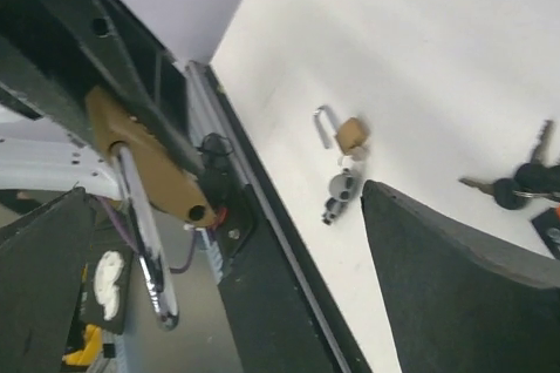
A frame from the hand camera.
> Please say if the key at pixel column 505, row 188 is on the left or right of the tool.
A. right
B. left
A
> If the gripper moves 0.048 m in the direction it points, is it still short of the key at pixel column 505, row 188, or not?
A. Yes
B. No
A
